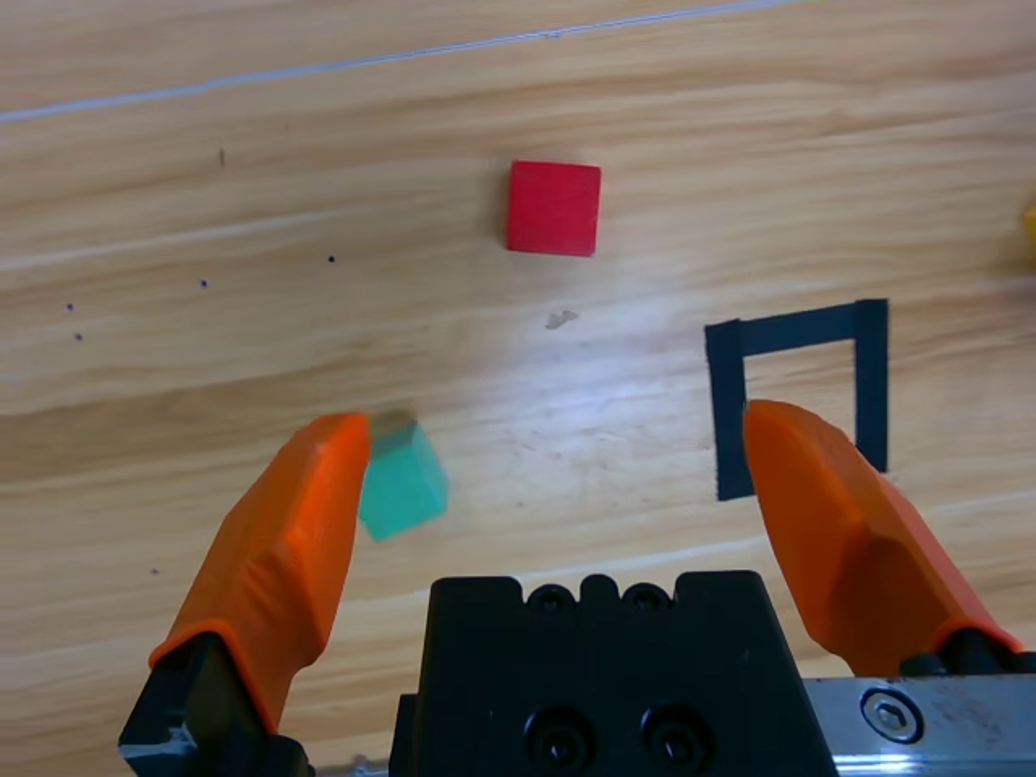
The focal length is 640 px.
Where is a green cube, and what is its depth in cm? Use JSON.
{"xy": [405, 484], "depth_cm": 31.1}
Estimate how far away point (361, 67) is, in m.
0.304
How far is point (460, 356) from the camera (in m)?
0.340
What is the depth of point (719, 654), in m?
0.073
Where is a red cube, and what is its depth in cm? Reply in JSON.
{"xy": [556, 195], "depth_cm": 28.4}
